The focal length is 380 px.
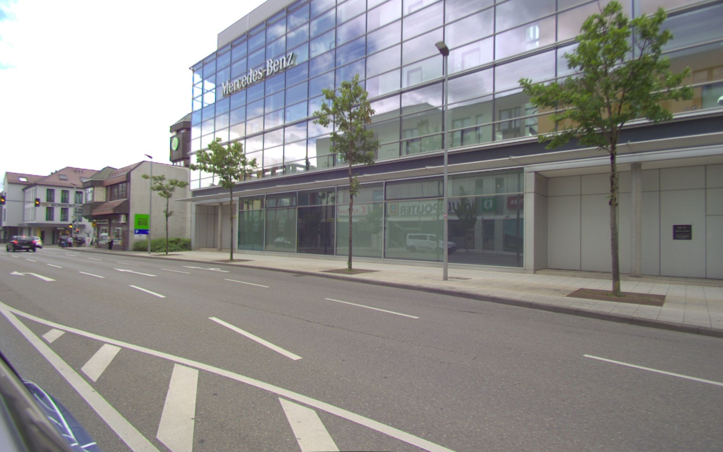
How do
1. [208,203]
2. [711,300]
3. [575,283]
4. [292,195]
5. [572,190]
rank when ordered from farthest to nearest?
1. [208,203]
2. [292,195]
3. [572,190]
4. [575,283]
5. [711,300]

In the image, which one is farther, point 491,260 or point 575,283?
point 491,260

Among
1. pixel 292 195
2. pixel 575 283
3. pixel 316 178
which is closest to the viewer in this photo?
pixel 575 283

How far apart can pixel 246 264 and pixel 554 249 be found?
1445cm

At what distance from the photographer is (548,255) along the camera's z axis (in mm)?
16192

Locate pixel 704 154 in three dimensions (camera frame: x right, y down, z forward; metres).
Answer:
(11.24, -2.19, 12.11)

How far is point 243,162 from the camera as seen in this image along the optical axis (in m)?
22.0

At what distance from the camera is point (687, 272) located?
13.2 metres

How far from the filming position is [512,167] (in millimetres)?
15879

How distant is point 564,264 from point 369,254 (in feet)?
30.7

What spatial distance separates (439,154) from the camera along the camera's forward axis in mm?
17784

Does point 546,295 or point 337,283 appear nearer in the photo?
point 546,295

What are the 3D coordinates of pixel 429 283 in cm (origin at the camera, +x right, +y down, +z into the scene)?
(233, 181, 1192)

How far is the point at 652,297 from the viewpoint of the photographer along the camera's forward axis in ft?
30.0

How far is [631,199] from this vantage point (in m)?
14.3

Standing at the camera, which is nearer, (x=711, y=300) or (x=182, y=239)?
(x=711, y=300)

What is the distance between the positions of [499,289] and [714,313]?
14.4 feet

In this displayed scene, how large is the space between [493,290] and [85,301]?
32.1ft

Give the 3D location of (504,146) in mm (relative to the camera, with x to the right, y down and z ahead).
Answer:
(6213, -3171, 15726)

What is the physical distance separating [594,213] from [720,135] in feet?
16.0

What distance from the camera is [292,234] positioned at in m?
25.1

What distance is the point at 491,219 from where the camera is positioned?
16125 millimetres

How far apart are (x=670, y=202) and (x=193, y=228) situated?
3366cm
